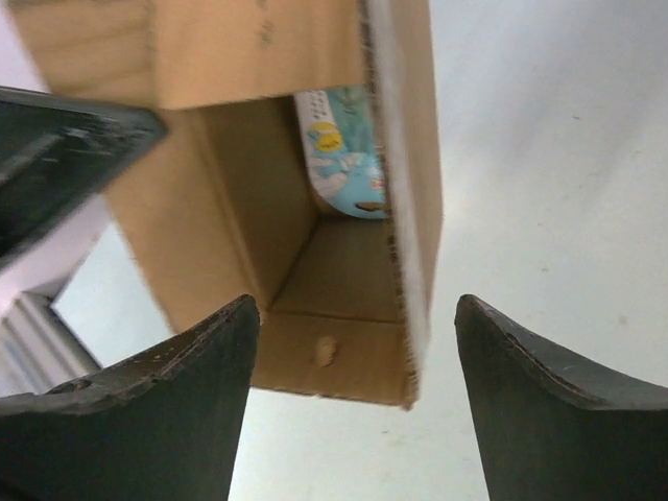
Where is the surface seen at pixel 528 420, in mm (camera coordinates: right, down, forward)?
(37, 32, 82)

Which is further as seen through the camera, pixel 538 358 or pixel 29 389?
pixel 29 389

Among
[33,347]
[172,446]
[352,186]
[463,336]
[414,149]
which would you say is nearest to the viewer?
[172,446]

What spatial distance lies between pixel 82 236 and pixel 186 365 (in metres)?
0.592

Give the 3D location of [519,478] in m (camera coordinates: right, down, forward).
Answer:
(0.037, 0.046, 0.087)

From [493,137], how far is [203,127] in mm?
285

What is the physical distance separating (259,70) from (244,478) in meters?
0.370

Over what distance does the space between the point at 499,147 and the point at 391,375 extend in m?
0.262

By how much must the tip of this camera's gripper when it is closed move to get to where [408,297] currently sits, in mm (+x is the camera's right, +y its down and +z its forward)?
(22, 0, 22)

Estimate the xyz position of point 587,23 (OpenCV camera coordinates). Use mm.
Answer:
(230, -206, 392)

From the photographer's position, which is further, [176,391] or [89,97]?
[89,97]

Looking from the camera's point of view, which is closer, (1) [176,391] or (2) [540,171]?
(1) [176,391]

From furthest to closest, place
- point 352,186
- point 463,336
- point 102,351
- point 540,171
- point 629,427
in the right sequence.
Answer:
1. point 102,351
2. point 540,171
3. point 352,186
4. point 463,336
5. point 629,427

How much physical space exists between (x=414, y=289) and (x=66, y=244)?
0.572 metres

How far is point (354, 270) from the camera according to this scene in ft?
0.938

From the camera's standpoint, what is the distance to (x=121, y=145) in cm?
18.3

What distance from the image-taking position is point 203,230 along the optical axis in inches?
8.78

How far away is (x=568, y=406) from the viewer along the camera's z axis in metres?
0.066

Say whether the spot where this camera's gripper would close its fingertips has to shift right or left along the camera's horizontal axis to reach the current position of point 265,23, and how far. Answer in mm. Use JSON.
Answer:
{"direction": "left", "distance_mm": 31}

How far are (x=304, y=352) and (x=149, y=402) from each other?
0.545ft

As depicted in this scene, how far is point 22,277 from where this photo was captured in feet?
2.019

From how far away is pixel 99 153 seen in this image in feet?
0.587

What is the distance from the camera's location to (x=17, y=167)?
0.163 meters

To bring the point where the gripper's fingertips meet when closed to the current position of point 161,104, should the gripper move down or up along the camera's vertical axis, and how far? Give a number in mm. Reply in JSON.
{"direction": "up", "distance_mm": 73}

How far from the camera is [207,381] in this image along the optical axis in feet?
0.334

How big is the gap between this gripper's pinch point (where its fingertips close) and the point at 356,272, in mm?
135

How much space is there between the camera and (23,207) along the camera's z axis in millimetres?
167
